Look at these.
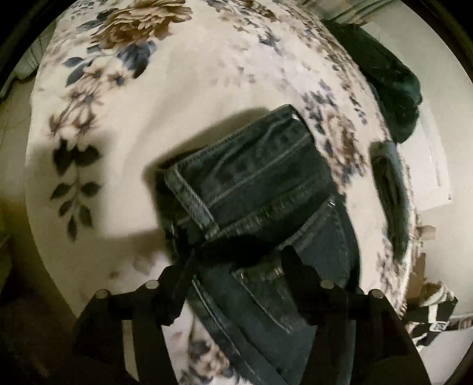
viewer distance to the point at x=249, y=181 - 0.14m
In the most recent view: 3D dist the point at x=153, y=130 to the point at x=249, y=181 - 0.10m
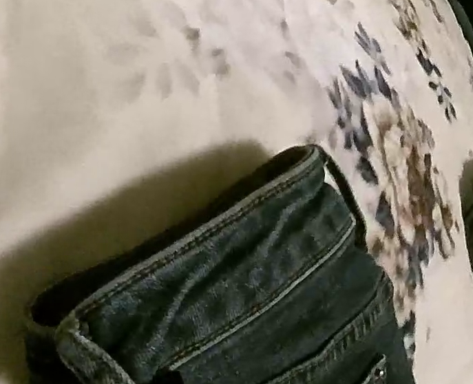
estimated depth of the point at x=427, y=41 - 0.47m
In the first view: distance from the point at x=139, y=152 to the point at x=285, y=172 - 0.13m
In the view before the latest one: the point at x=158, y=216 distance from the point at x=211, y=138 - 0.09m
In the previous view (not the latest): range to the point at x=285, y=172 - 0.15m
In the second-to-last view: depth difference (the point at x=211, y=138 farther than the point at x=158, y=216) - 0.02m
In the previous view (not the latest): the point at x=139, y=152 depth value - 0.13m
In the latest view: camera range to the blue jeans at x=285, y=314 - 0.15m
